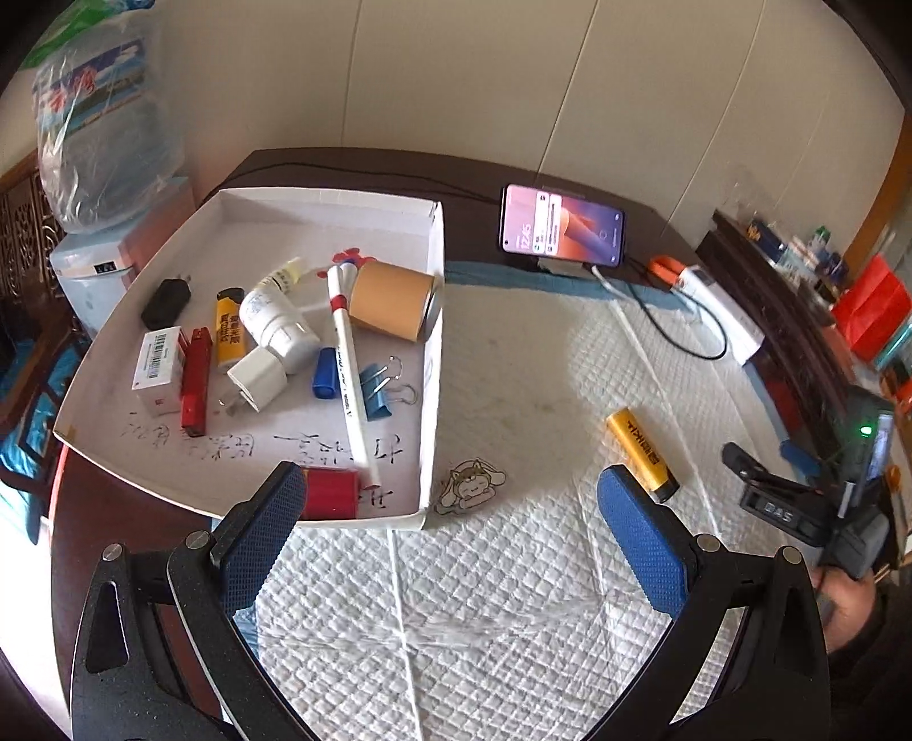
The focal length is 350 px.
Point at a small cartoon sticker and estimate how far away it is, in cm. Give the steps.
Position in the image: (471, 488)
Edges: (454, 467), (478, 506)
Size in pixels = sqrt((478 - 454)^2 + (506 - 467)^2) = 46 px
Real size ≈ 2.5 cm
Distance = focal length * real size / size in pixels = 350 * 2.5 / 46 = 19.0 cm
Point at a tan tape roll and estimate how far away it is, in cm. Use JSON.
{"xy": [391, 300], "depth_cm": 20.8}
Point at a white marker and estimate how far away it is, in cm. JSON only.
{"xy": [348, 365], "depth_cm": 20.1}
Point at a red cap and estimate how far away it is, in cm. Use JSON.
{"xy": [331, 493], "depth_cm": 14.9}
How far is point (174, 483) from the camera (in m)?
0.150
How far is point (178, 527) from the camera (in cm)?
13.8
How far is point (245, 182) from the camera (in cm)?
37.7
